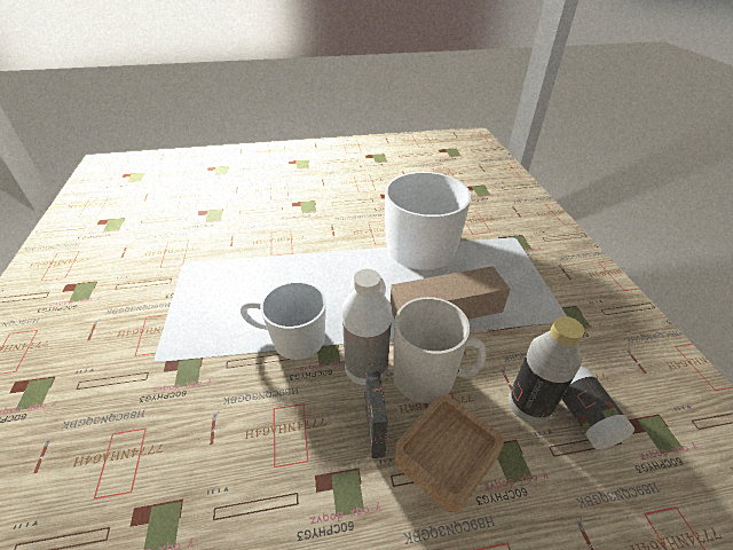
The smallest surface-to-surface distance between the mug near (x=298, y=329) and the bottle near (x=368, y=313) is 1.4 inches.
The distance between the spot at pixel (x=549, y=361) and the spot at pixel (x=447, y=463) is 6.3 inches.
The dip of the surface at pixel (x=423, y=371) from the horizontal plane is 89°.
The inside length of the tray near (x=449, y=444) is 3.3 inches.
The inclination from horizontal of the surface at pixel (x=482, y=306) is 90°.
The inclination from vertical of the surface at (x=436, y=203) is 4°.
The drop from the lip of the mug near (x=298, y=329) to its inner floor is 2.8 inches.
